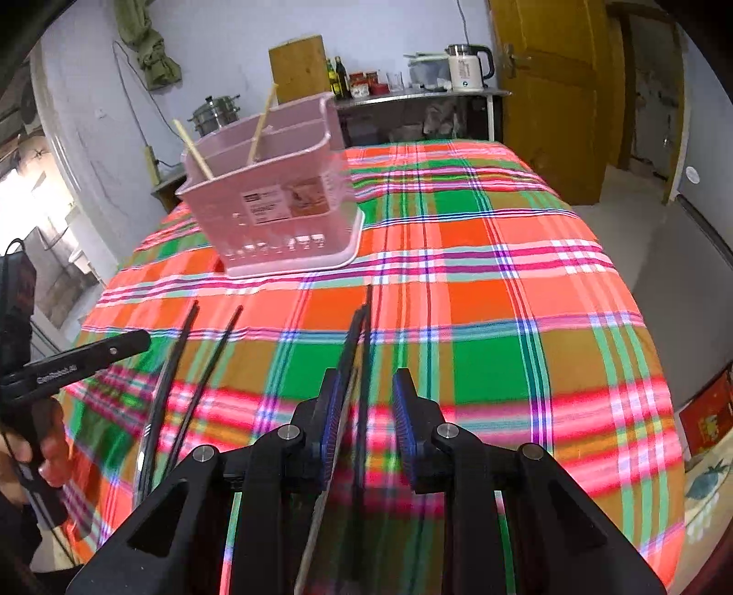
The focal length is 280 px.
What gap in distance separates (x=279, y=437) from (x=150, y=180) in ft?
5.49

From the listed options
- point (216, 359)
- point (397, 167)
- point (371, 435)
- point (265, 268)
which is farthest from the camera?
point (397, 167)

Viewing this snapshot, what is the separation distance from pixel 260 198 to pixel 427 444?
207 mm

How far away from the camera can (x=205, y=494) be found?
51 mm

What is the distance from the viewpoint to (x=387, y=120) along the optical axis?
132.0 cm

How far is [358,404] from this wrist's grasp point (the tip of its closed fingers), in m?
0.04

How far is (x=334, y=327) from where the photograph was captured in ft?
0.67

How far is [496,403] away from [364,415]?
7.5 centimetres

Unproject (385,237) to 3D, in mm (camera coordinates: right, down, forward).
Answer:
(20, -66, 261)

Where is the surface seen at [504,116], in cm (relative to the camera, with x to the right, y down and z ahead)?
(70.1, -95.8, 104.5)

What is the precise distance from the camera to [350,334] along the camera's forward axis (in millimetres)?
195

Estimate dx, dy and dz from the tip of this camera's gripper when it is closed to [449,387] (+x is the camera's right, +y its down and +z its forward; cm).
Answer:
(4.8, 1.0, 2.3)

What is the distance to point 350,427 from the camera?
5.95 inches

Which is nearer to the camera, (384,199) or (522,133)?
(384,199)

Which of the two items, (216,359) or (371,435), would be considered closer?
(371,435)

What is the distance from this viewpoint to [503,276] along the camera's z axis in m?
0.19

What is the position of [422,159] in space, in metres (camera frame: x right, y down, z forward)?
(0.090, -0.229, 0.386)

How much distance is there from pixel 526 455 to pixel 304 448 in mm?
65

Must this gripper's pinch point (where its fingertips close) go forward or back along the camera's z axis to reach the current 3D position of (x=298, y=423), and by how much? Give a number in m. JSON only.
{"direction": "back", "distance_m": 0.044}

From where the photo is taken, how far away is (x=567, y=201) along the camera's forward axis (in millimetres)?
1385

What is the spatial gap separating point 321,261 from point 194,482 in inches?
8.47

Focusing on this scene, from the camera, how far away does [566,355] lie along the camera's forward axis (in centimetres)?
14.0

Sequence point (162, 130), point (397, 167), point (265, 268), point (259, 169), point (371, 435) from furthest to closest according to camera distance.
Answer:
point (162, 130)
point (397, 167)
point (265, 268)
point (259, 169)
point (371, 435)

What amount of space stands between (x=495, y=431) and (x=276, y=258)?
229mm

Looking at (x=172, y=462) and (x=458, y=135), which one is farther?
(x=458, y=135)

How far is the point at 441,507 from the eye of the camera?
0.11 m

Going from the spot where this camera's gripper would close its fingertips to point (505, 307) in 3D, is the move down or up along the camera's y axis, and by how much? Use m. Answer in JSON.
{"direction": "up", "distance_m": 0.036}
